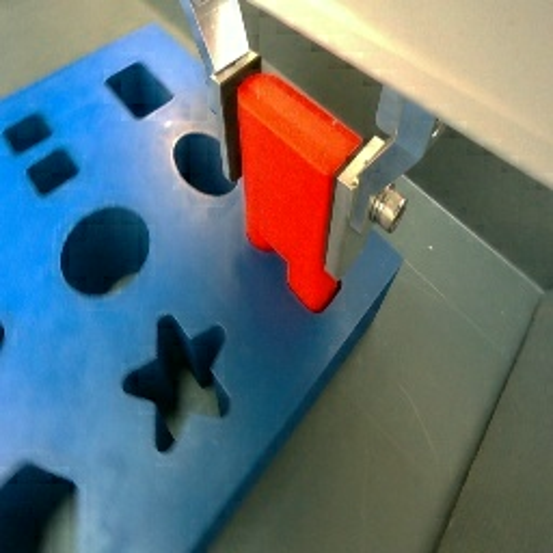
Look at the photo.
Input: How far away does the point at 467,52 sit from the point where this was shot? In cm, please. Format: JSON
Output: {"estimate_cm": 6.6}
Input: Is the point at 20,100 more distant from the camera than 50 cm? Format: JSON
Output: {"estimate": false}
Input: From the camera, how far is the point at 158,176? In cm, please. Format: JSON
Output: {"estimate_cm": 19.7}
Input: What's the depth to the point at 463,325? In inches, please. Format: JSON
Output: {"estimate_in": 8.8}
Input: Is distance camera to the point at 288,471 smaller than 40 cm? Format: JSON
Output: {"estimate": true}
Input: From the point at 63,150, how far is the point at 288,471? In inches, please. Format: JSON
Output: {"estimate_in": 7.6}
